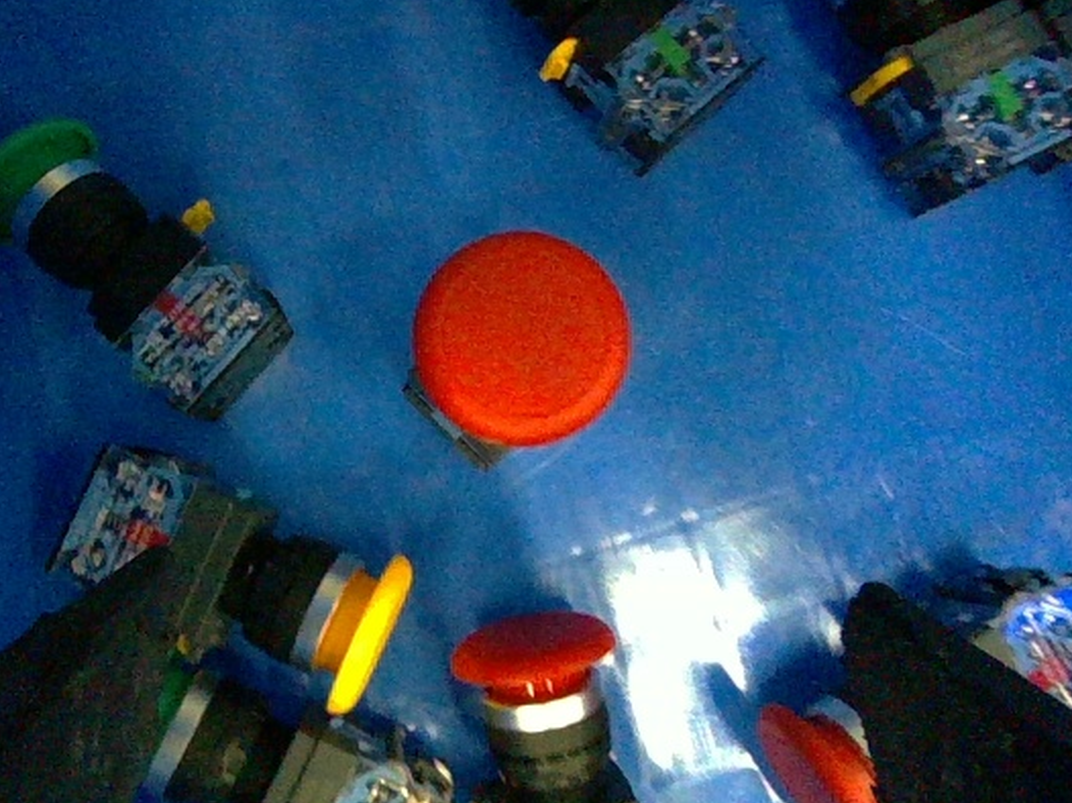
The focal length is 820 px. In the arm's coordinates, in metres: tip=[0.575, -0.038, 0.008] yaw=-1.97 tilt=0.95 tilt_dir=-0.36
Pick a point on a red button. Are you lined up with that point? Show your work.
Red button: at (528, 657)
Where the gripper would land if it went straight down: (484, 661)
Error right in the image: about 0.009 m
Error up in the image: about 0.002 m
Image right, in the arm's axes = (cos(yaw), sin(yaw)) = (cos(-1.97), sin(-1.97)) = (-0.389, -0.921)
Image up, in the arm's axes = (-sin(yaw), cos(yaw)) = (0.921, -0.389)
Move = error right * image right + error up * image up = 0.009 * (-0.389, -0.921) + 0.002 * (0.921, -0.389) = (-0.002, -0.009) m
New position = tip + move = (0.575, -0.038) + (-0.002, -0.009) = (0.573, -0.047) m
Length of the move = sqrt((-0.002)^2 + (-0.009)^2) = 0.009 m
Lined up (within 0.02 m)? 0.009 < 0.02, so yes
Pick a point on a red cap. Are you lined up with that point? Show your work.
Red cap: at (520, 325)
Where the gripper would land if it went straight down: (484, 661)
Error right in the image: about 0.004 m
Error up in the image: about 0.047 m
Image right, in the arm's axes = (cos(yaw), sin(yaw)) = (cos(-1.97), sin(-1.97)) = (-0.389, -0.921)
Image up, in the arm's axes = (-sin(yaw), cos(yaw)) = (0.921, -0.389)
Move = error right * image right + error up * image up = 0.004 * (-0.389, -0.921) + 0.047 * (0.921, -0.389) = (0.042, -0.022) m
New position = tip + move = (0.575, -0.038) + (0.042, -0.022) = (0.617, -0.060) m
Length of the move = sqrt(0.042^2 + (-0.022)^2) = 0.047 m
Lined up (within 0.02 m)? 0.047 >= 0.02, so no
